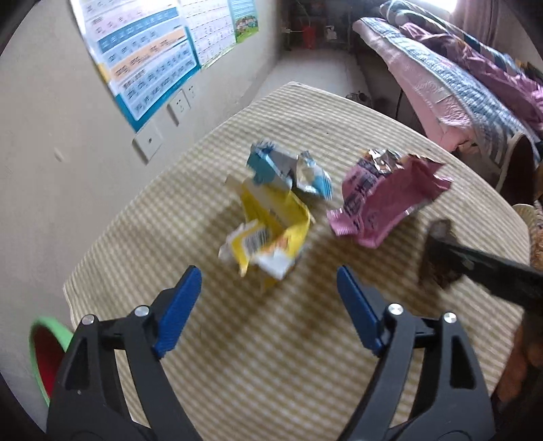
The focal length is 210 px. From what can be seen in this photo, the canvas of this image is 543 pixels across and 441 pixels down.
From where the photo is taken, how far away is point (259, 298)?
167 mm

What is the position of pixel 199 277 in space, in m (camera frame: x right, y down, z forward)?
(-0.041, 0.036, 0.110)

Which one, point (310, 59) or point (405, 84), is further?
point (310, 59)

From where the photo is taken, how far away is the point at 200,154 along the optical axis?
0.865 ft

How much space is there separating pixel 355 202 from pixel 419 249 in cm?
9.0

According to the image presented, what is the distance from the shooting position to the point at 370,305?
7.4 cm

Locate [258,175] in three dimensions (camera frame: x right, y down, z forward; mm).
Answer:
(-10, -32, 171)

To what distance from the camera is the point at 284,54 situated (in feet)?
5.29

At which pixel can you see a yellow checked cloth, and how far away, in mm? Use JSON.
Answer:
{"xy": [271, 356], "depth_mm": 141}

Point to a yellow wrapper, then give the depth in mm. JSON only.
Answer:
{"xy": [267, 233], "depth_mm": 163}

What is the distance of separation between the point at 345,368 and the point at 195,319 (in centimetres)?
13.6

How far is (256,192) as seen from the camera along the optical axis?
6.85 inches

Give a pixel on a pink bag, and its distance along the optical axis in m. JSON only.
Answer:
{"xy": [383, 200], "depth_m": 0.152}

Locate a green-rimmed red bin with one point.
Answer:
(47, 353)

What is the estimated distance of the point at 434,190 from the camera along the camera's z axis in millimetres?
156

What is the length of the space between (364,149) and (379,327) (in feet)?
0.76

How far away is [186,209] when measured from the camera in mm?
222

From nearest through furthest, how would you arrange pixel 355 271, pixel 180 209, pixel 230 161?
pixel 355 271 → pixel 180 209 → pixel 230 161

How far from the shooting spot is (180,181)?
0.24 meters

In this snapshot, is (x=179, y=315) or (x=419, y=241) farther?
(x=419, y=241)

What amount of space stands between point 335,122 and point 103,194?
0.51 m
